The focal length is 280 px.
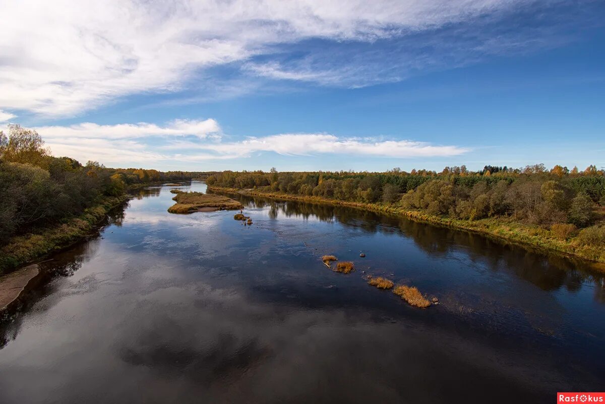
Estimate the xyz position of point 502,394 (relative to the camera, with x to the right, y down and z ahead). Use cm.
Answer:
(968, 929, 1362)

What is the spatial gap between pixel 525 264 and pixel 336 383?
31481mm

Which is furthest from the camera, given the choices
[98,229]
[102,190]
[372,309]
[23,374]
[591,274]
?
[102,190]

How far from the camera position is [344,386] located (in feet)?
45.5

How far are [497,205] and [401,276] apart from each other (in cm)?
3788

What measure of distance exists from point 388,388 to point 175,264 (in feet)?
77.4

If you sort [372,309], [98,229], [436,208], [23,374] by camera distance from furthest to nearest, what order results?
[436,208] → [98,229] → [372,309] → [23,374]

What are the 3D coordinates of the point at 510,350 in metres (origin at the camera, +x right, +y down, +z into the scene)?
(12.55, 8.91, 16.94)

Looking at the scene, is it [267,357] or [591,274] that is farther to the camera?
[591,274]

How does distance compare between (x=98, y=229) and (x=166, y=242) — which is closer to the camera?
(x=166, y=242)

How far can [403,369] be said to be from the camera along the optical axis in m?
15.0

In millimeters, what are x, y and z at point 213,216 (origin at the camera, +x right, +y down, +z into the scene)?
(-19469, 3126, 61188)

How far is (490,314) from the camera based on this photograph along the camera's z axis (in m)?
21.0

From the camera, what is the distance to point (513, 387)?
46.2ft

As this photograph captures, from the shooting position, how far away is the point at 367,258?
33281 mm

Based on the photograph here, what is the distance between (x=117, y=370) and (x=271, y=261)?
1811cm

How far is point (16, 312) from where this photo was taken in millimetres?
19953

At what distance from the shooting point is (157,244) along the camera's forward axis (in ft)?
122

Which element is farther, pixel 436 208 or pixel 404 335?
pixel 436 208

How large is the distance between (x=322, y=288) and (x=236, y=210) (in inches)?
2030

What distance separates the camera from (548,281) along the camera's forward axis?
93.2 ft

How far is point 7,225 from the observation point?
1046 inches

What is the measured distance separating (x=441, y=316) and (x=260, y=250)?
21697mm
